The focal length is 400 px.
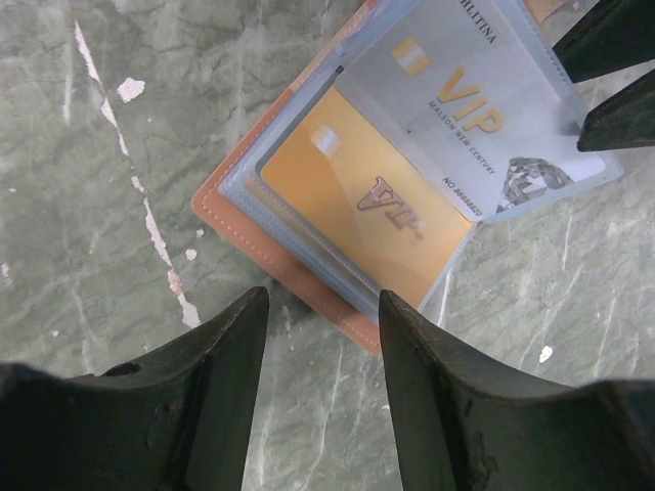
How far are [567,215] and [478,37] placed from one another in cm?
13.8

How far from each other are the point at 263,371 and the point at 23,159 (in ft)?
0.382

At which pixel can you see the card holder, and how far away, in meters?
(267,256), 0.150 meters

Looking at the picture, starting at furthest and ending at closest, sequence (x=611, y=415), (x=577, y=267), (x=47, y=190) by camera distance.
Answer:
(x=577, y=267), (x=47, y=190), (x=611, y=415)

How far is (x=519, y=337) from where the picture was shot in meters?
0.220

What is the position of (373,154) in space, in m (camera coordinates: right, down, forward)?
(0.017, -0.035, 0.150)

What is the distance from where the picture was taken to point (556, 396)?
0.129 ft

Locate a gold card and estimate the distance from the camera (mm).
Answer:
(358, 194), 150 mm

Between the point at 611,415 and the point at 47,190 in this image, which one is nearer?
the point at 611,415

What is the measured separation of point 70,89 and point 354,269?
4.46 inches

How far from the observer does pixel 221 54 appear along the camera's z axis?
14.1 centimetres

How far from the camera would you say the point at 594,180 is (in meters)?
0.136

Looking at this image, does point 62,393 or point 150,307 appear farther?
point 150,307

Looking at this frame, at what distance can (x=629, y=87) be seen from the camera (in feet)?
0.359

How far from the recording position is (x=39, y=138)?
5.03 inches

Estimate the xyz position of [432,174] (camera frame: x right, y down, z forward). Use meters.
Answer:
(0.042, -0.029, 0.160)

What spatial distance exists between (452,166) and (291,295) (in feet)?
0.272

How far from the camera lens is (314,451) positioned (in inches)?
7.44

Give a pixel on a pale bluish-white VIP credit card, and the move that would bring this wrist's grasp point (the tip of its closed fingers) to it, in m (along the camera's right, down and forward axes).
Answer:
(461, 103), offset (0.043, -0.067, -0.017)

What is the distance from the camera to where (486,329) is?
210 mm
